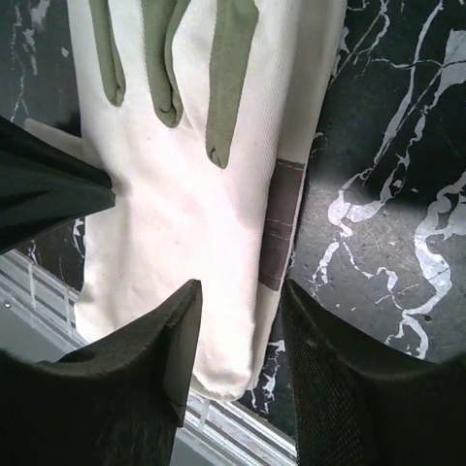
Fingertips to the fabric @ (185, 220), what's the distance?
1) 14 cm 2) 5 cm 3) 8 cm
3

